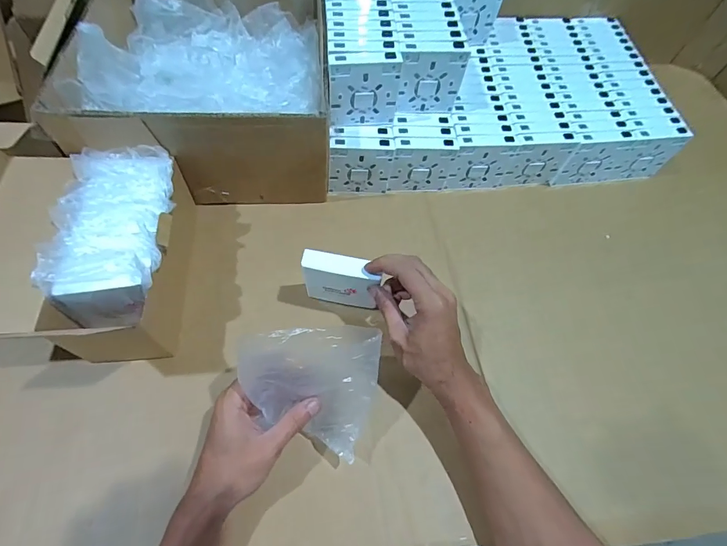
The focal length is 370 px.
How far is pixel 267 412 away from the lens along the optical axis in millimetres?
335

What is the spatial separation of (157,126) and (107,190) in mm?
88

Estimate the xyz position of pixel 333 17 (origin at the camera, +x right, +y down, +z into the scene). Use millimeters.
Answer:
(-38, -318, 464)

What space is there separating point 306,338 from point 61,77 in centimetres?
40.3

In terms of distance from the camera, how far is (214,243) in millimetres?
492

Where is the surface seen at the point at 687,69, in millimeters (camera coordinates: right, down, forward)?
(630, -395, 750)

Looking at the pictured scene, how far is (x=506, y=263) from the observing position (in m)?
0.534

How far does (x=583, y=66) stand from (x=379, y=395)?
1.991 feet

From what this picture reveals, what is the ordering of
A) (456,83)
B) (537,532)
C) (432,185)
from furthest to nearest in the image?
(432,185)
(456,83)
(537,532)

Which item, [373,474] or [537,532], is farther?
[373,474]

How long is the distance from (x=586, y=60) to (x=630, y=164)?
0.610ft

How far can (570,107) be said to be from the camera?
558 millimetres

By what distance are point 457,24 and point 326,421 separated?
19.58 inches

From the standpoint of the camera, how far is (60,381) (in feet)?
1.306

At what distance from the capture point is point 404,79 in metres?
0.479

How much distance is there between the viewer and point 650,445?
16.86 inches

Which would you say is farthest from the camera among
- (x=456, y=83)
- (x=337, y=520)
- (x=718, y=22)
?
(x=718, y=22)

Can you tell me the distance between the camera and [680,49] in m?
0.750

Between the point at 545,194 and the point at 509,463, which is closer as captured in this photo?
the point at 509,463

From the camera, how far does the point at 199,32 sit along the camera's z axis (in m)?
0.578

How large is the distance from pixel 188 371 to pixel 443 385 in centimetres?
27.7

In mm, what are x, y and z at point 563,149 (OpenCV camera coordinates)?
(281, -174, 536)

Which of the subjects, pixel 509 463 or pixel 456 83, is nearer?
pixel 509 463
